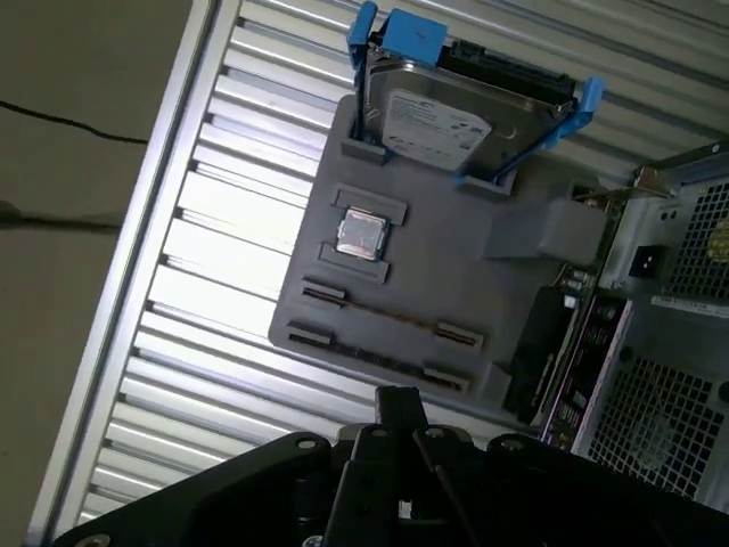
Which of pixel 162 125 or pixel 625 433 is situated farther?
pixel 162 125

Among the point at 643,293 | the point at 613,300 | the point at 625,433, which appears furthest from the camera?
the point at 613,300

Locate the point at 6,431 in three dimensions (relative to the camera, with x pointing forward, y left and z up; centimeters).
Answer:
(116.5, 94.0, -39.8)

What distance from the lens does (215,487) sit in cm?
9.0

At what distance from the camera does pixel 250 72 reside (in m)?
0.354

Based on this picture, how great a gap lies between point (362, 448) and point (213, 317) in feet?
0.928

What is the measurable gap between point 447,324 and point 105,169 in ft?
3.644

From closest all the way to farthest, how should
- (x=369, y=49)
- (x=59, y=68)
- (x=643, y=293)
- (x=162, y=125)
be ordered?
(x=369, y=49) < (x=643, y=293) < (x=162, y=125) < (x=59, y=68)

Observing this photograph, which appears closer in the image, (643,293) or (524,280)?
(643,293)

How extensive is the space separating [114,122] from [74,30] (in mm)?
249

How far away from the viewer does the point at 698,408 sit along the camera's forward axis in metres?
0.230

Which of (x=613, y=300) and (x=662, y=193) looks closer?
(x=662, y=193)

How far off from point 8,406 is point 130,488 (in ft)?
3.598

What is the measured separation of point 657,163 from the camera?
33.1 centimetres

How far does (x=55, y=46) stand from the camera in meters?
1.118

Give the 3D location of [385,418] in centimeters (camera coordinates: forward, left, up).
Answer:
(13.7, -0.6, -4.2)

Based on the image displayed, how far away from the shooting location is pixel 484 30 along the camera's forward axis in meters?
0.354

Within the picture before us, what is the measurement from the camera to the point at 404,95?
23.3 centimetres

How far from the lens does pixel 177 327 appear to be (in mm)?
362

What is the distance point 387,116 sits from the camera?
0.886 feet

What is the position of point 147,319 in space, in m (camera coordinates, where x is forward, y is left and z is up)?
(0.361, 0.176, -0.033)

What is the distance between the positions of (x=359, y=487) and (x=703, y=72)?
0.436 m

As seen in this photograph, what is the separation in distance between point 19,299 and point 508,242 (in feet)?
4.285
